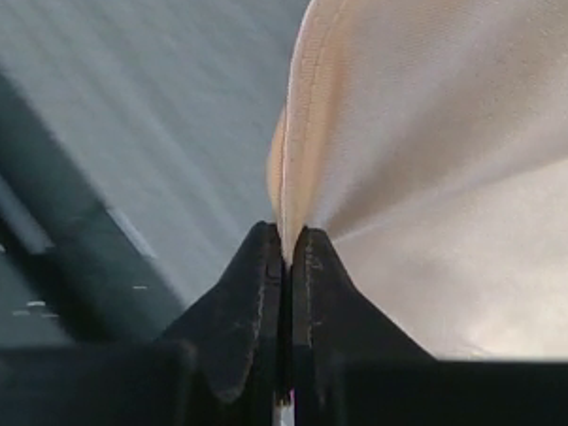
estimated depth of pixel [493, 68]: 17 centimeters.
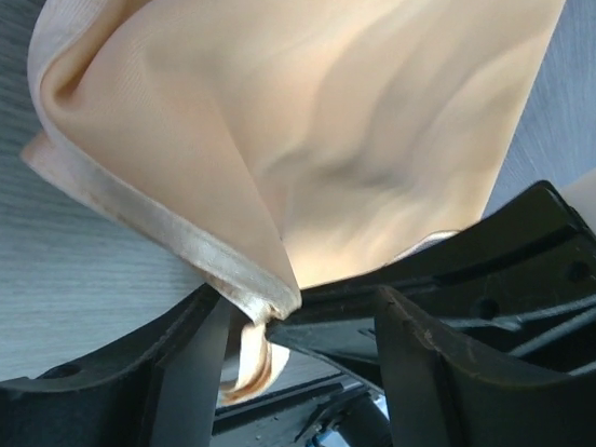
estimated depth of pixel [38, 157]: 11 centimeters.
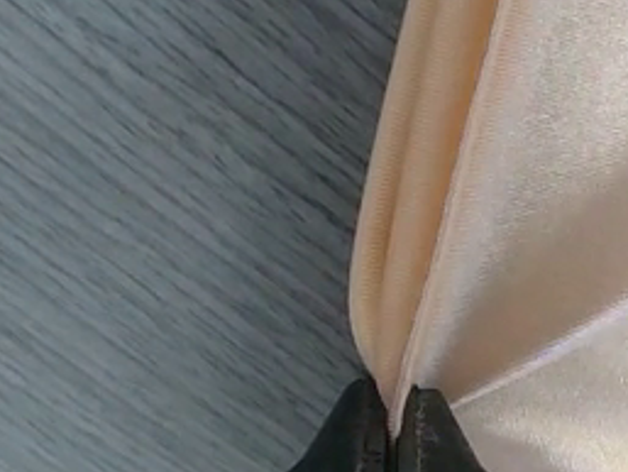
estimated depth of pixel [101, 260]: 15 centimeters.
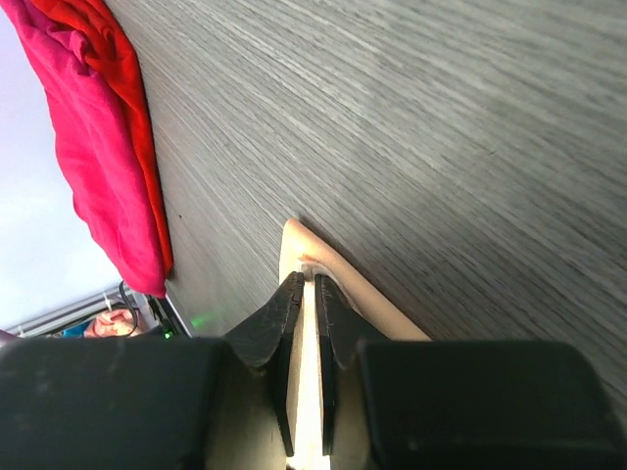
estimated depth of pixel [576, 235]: 7 centimeters.
